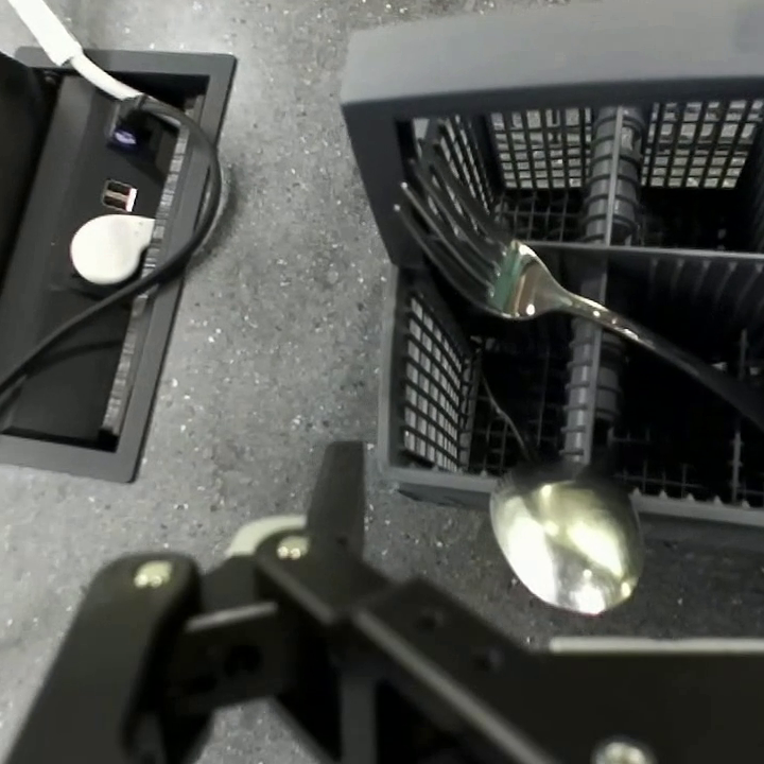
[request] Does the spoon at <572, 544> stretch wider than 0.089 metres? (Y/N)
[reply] N
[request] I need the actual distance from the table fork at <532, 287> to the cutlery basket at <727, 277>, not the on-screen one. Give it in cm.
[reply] 6.0 centimetres or so.
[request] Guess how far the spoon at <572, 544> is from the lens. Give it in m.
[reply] The depth is 0.195 metres.
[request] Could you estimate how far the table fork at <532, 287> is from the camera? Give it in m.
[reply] Its depth is about 0.222 metres.
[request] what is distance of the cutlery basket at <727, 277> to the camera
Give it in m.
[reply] Around 0.231 metres.
